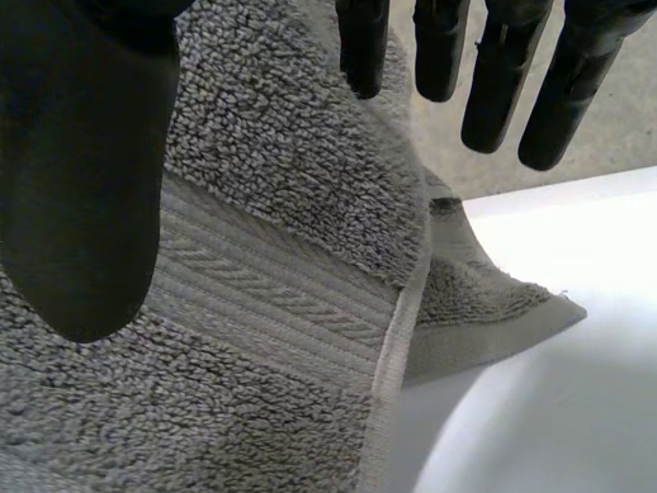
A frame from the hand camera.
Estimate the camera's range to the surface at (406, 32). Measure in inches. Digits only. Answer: 26.5
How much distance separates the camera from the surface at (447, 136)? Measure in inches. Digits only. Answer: 26.9
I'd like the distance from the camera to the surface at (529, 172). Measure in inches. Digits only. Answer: 24.6
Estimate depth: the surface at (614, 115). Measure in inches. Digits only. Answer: 21.7
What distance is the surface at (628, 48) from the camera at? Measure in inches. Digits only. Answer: 20.6
